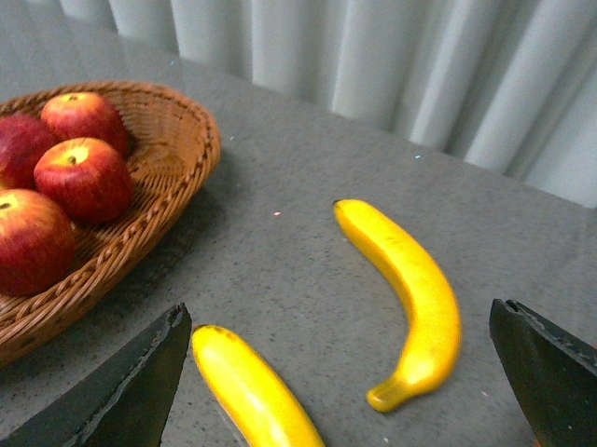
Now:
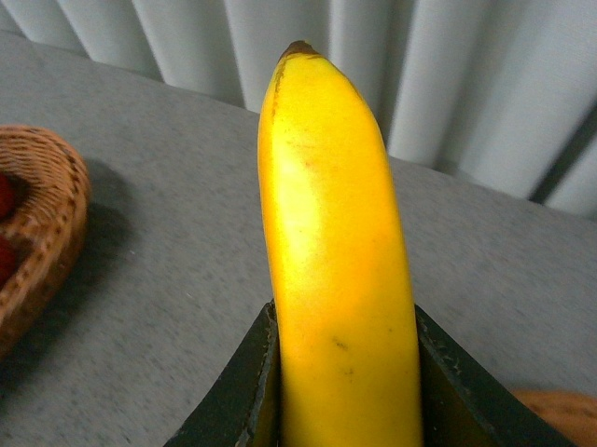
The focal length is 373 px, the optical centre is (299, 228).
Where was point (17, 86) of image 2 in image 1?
[111, 67]
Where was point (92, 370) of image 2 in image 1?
[212, 301]
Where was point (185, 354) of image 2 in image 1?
[305, 295]
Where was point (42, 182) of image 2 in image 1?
[152, 137]
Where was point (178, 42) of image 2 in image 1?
[281, 43]
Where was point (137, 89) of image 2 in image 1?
[226, 83]
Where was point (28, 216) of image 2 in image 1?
[137, 165]
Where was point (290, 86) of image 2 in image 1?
moved
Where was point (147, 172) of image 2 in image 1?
[245, 147]
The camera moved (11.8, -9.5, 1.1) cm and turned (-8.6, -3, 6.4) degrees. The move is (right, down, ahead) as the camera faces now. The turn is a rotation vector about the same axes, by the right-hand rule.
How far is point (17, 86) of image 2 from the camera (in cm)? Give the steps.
Same point in image 1: (111, 67)
Lens distortion: small
Without the rotation = (111, 67) rotated by (8.6, 3, -6.4) degrees = (101, 24)
Disparity in x = 101 - 17 = 84 px
Pixels from centre = 101 - 299 = -198 px
Depth = (focal length · move right - pixels from centre · move ahead) / disparity = (373 · 11.8 - (-198) · 1.1) / 84 = (4401.4 - (-217.8)) / 84 = 4619.2 / 84 = 55.0 cm
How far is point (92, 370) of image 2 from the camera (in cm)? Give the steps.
Same point in image 1: (212, 301)
Lens distortion: small
Without the rotation = (212, 301) rotated by (8.6, 3, -6.4) degrees = (239, 252)
Disparity in x = 239 - 92 = 147 px
Pixels from centre = 239 - 299 = -60 px
Depth = (focal length · move right - pixels from centre · move ahead) / disparity = (373 · 11.8 - (-60) · 1.1) / 147 = (4401.4 - (-66)) / 147 = 4467.4 / 147 = 30.4 cm
